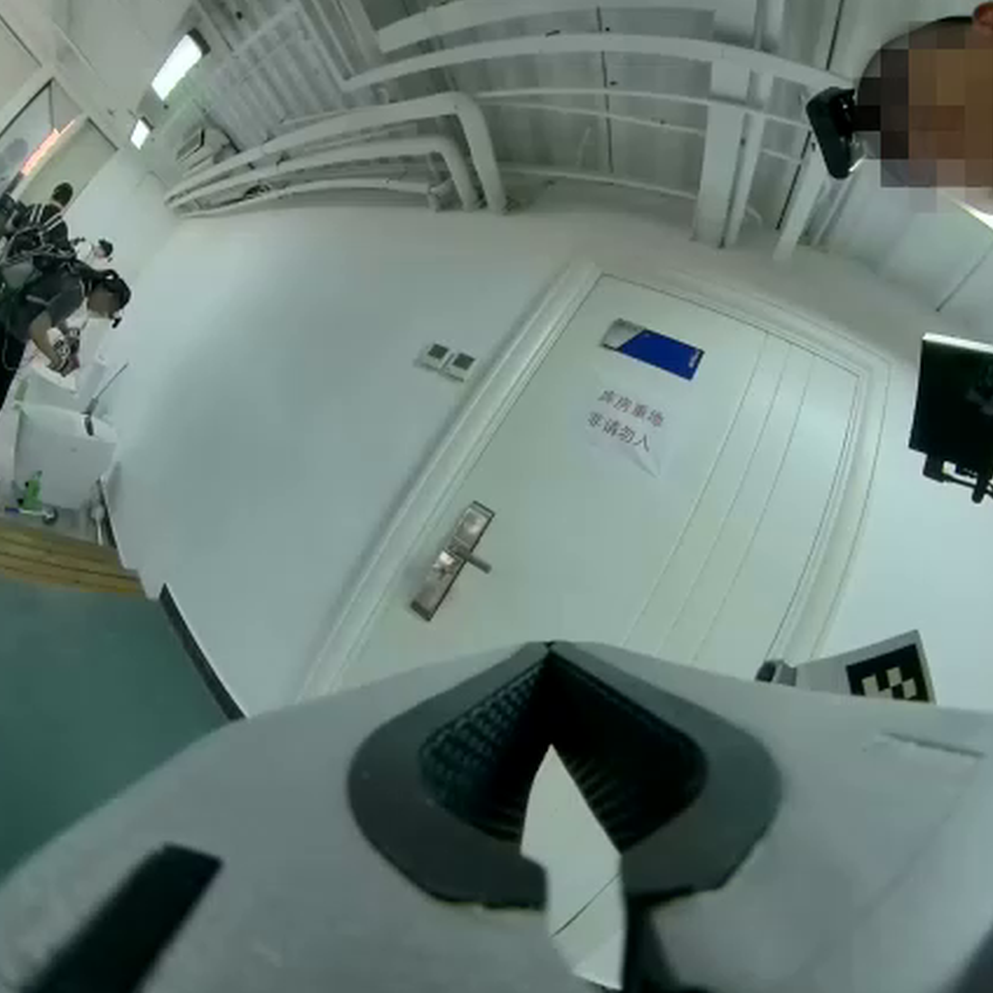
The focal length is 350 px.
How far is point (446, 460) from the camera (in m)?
0.965
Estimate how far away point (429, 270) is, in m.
1.248
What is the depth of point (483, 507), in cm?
92.1
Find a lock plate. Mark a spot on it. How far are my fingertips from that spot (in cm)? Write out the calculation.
Where the fingertips would meet: pixel (557, 640), depth ≈ 11.0 cm
Lock plate: pixel (462, 563), depth ≈ 88.7 cm
Ahead = object depth - fingertip depth = 88.7 - 11.0 = 77.7 cm
Right of the fingertips ≈ -18.9 cm
Down from the fingertips ≈ 16.6 cm
Distance = √(ahead² + right² + down²) = √(77.7² + (-18.9)² + 16.6²) = 81.7 cm
